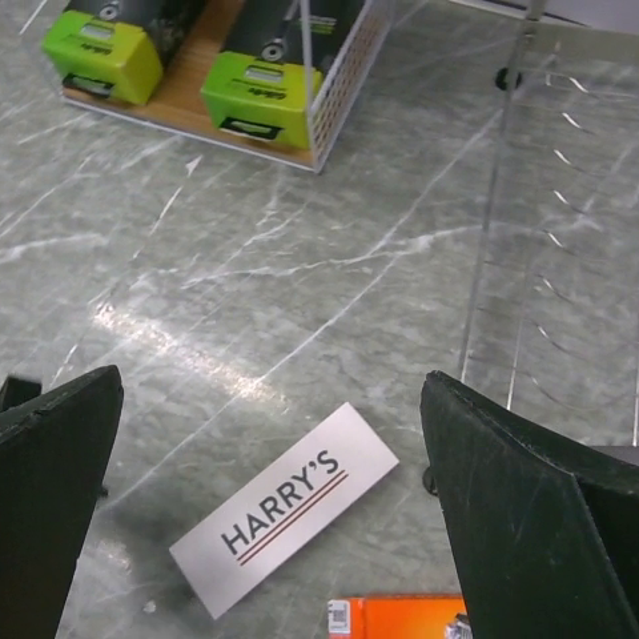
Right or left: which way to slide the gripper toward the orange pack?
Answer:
Right
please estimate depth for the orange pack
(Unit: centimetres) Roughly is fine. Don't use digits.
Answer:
Thirty-four centimetres
